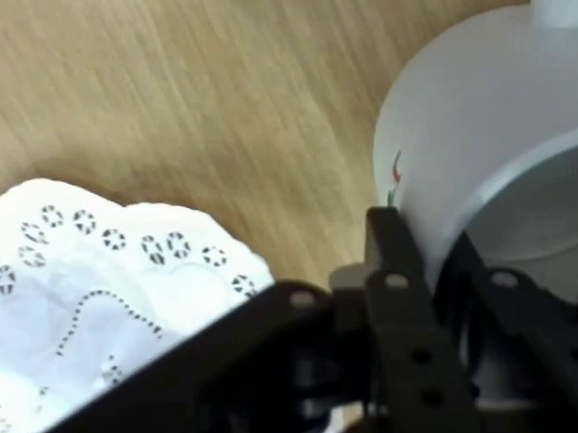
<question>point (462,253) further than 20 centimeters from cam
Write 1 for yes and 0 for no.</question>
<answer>0</answer>
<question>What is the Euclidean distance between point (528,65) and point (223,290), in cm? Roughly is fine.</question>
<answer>approx. 17 centimeters</answer>
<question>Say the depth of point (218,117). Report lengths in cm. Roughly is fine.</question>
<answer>approx. 26 centimeters</answer>
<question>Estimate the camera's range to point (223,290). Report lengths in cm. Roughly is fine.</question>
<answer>approx. 28 centimeters</answer>
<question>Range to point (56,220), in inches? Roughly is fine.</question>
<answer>approx. 12 inches</answer>
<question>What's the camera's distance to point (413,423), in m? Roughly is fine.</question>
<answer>approx. 0.08 meters</answer>
